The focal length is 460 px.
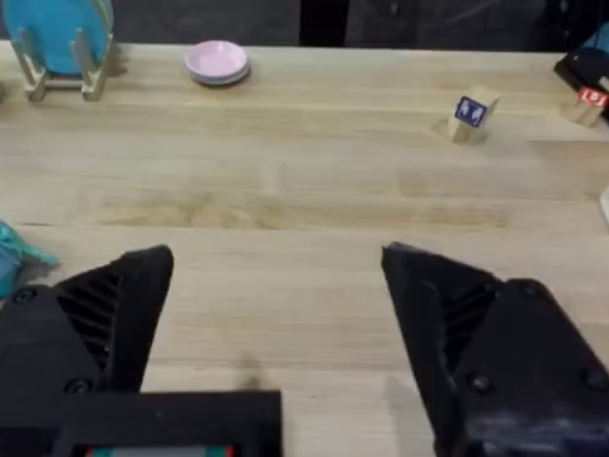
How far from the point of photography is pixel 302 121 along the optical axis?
546 mm

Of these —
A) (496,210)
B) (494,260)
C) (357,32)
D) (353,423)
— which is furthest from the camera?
(357,32)

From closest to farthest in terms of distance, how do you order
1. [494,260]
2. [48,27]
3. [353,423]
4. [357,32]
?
[353,423] < [494,260] < [48,27] < [357,32]

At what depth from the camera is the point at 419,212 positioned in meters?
0.47

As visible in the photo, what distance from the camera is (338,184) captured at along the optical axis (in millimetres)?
491

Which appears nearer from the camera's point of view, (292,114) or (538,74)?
(292,114)

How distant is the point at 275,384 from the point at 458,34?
223.0 centimetres

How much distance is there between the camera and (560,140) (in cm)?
55.2

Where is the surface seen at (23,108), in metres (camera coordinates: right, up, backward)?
(-0.336, 0.144, -0.532)

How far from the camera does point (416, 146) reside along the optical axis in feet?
1.75

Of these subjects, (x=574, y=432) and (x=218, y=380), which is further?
(x=218, y=380)

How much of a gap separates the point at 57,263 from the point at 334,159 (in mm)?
297

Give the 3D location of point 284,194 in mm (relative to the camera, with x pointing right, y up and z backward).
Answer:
(-21, 35, -477)

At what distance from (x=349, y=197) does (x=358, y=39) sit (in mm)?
1825

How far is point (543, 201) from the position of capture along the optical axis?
0.49 m

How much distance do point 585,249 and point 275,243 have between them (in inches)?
11.63

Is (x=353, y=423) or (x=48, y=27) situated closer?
(x=353, y=423)

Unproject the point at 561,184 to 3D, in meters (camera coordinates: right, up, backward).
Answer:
(0.271, 0.047, -0.510)

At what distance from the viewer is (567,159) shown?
53.4 centimetres

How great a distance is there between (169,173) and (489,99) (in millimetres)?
343

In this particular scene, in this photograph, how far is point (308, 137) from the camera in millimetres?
530

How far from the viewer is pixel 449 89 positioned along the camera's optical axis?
0.60 metres

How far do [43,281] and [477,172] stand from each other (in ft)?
1.47
